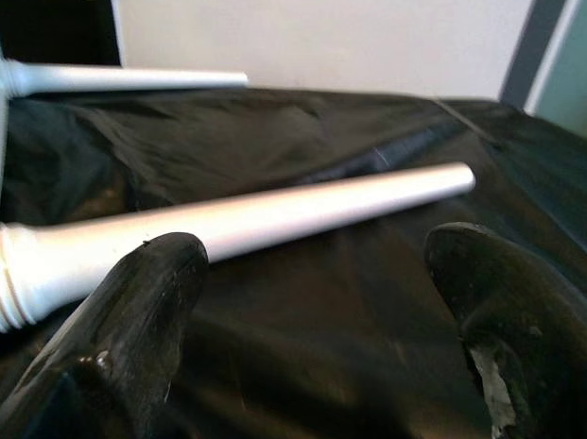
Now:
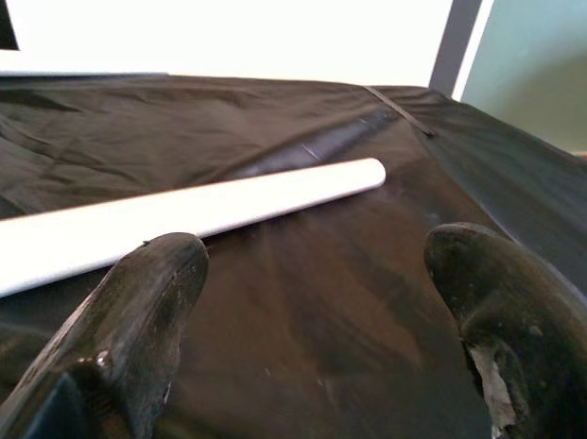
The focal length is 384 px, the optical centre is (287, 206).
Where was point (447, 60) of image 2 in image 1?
[522, 72]
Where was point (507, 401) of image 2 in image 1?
on the gripper
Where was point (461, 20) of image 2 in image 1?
[540, 30]
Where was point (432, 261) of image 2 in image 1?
on the gripper
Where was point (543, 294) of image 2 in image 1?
on the gripper
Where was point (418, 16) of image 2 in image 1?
[492, 28]
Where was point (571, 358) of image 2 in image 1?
on the gripper
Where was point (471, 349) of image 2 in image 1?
on the gripper
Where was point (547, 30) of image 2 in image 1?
out of view
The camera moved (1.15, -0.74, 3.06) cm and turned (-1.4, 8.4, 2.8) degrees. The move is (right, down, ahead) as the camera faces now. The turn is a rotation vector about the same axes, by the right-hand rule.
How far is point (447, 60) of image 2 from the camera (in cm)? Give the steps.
Same point in image 1: (522, 72)
Lens distortion: small
Without the rotation = (522, 72) rotated by (1.4, -8.4, -2.8) degrees = (446, 62)
Disparity in y = 62 - 60 = 2 px, too small to triangulate
Depth ≈ 83.6 cm
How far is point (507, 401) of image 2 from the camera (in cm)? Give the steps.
Same point in image 1: it moves with the camera, so can't triangulate
Depth ≈ 6.9 cm
